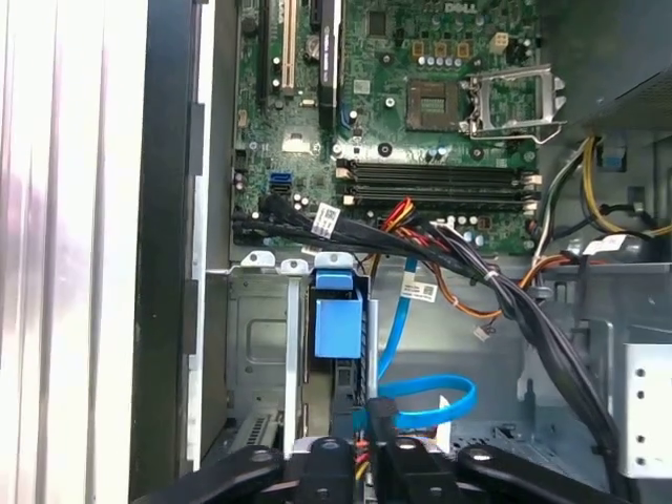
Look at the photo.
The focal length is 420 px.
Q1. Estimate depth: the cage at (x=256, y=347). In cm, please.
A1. Approx. 34.2 centimetres.

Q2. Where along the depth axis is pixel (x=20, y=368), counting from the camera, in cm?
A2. Approx. 34.0 centimetres.

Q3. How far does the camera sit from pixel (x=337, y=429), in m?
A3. Approx. 0.193 metres.

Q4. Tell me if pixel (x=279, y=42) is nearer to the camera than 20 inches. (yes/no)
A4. Yes.

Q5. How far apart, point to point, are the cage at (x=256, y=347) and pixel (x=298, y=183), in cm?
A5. Approx. 13.7 centimetres.

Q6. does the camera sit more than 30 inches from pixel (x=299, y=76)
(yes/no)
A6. No.

